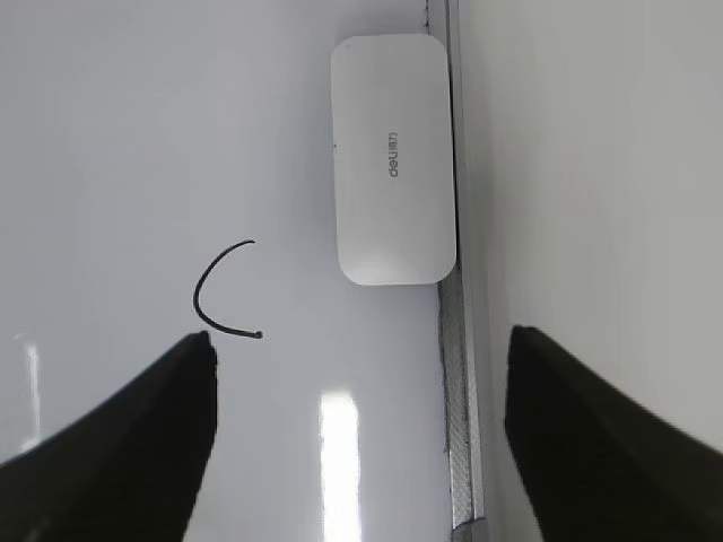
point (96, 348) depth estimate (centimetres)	31.0
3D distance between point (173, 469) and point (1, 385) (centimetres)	27.6
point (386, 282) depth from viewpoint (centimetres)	29.6
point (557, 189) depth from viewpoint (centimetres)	30.6
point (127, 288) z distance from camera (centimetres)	31.1
